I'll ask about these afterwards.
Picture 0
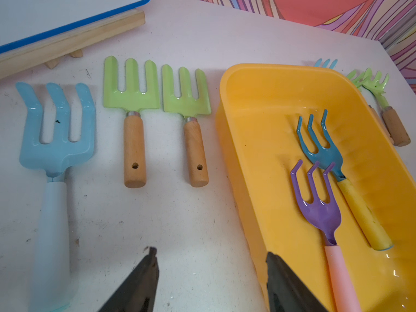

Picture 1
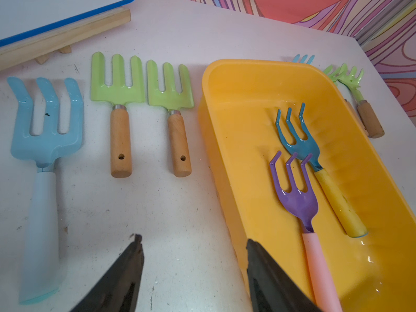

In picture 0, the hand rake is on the left.
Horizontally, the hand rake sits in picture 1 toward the left.
